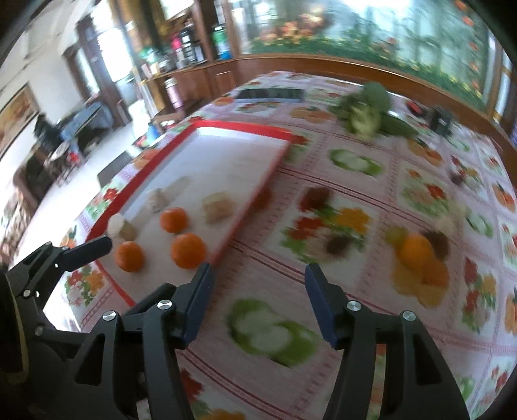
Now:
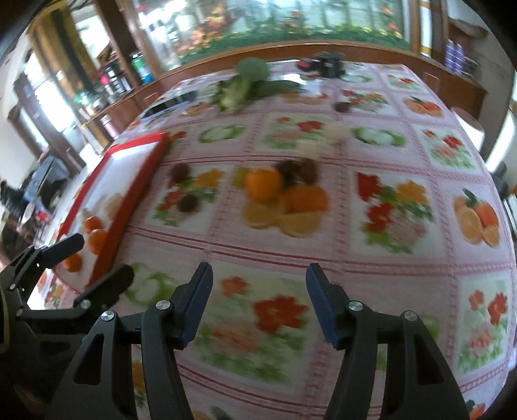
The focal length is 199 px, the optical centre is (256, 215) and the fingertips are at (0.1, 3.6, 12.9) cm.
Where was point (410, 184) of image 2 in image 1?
[490, 276]
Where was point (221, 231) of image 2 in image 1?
[371, 289]
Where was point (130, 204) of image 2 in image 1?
[248, 214]
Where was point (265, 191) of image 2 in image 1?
[421, 260]
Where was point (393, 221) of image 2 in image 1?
[477, 306]
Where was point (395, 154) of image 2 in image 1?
[486, 244]
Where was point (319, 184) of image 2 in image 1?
[445, 262]
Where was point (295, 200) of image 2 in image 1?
[429, 272]
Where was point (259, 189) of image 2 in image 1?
[417, 257]
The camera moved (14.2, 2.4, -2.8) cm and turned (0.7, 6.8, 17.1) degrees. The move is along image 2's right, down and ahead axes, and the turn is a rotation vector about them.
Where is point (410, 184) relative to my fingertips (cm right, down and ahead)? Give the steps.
In image 1: (490, 276)
Lens distortion: too large to triangulate
Estimated depth ≈ 17.2 cm
Right of the camera ≈ 17.2 cm
Down from the camera ≈ -3.5 cm
From the fingertips = (right, down, depth) - fingertips = (17.2, -3.5, 17.2) - (0.1, 3.6, 12.9) = (17.1, -7.1, 4.3) cm
Between the fingers? no
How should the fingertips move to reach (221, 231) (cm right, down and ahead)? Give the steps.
In image 1: (371, 289)
Lens distortion: too large to triangulate
Estimated depth ≈ 19.7 cm
Right of the camera = (x - centre x) * depth / focal length = (221 - 256) * 19.7 / 199 = -3.5 cm
Down from the camera = (y - centre y) * depth / focal length = (231 - 215) * 19.7 / 199 = 1.6 cm
From the fingertips = (right, down, depth) - fingertips = (-3.5, 1.6, 19.7) - (0.1, 3.6, 12.9) = (-3.6, -2.0, 6.8) cm
Between the fingers? no
